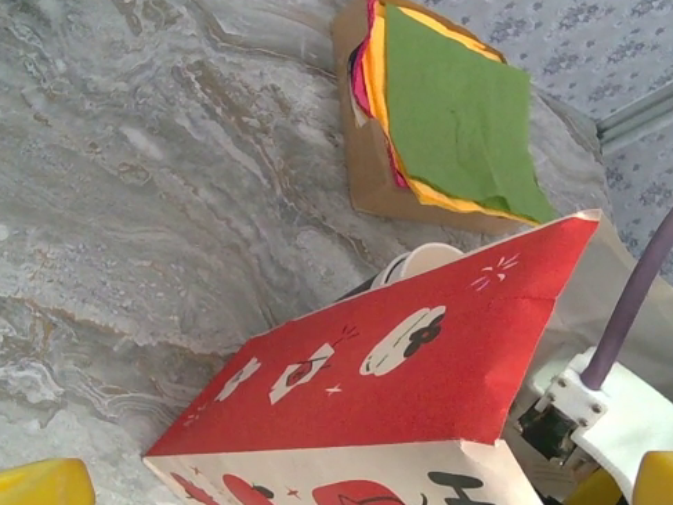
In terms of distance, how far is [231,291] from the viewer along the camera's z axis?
398 millimetres

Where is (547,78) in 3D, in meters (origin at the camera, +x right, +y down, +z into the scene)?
(0.308, -0.253, 0.791)

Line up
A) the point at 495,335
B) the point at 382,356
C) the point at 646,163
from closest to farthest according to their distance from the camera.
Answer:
the point at 495,335 → the point at 382,356 → the point at 646,163

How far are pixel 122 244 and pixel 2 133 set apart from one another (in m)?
0.096

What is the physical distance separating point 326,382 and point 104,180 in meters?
0.237

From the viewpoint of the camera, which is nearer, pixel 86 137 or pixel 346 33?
pixel 86 137

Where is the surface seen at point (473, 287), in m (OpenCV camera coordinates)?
(0.048, 0.012, 0.188)

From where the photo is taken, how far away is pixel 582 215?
0.188 m

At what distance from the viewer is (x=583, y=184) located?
2.512ft

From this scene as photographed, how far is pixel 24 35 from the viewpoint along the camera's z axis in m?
0.372

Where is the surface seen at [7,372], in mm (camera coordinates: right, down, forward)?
(-184, 67, 303)

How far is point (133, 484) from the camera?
0.319 meters

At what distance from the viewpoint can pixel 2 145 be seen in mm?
340

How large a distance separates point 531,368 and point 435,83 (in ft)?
1.234

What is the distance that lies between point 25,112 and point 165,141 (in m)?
0.090

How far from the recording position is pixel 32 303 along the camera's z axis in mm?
321

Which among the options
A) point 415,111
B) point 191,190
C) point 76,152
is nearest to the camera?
point 76,152

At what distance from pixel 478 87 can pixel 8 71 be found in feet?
1.371

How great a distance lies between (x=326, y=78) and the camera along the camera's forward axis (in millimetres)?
527

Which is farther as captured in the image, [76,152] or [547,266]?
[76,152]

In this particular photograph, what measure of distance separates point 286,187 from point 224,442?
252mm

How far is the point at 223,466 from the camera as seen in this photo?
249 millimetres

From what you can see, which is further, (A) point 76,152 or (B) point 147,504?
(A) point 76,152
